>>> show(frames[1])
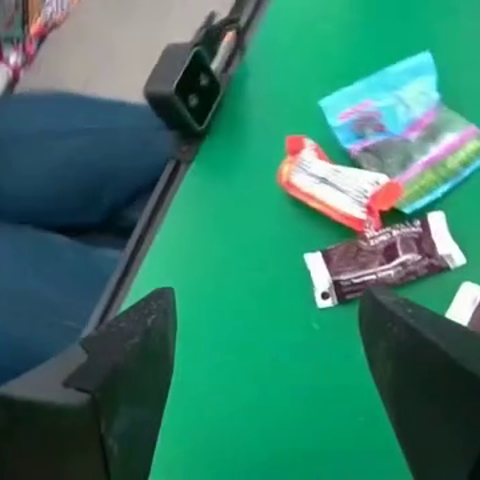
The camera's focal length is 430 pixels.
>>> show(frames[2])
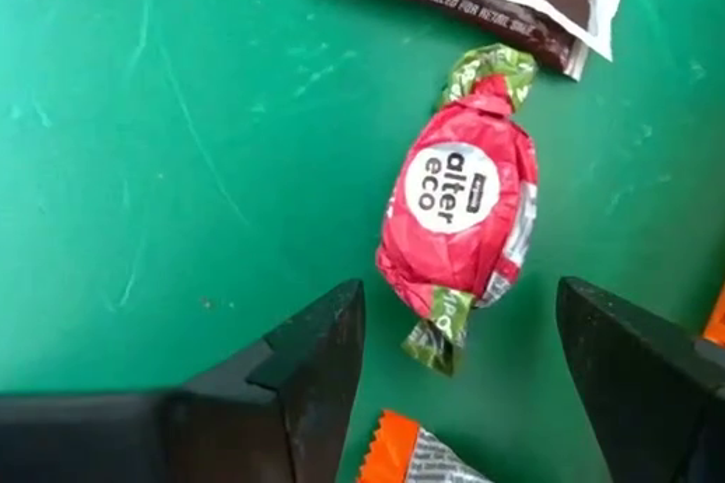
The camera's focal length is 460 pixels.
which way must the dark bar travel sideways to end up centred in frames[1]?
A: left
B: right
A
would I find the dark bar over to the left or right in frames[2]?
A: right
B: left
A
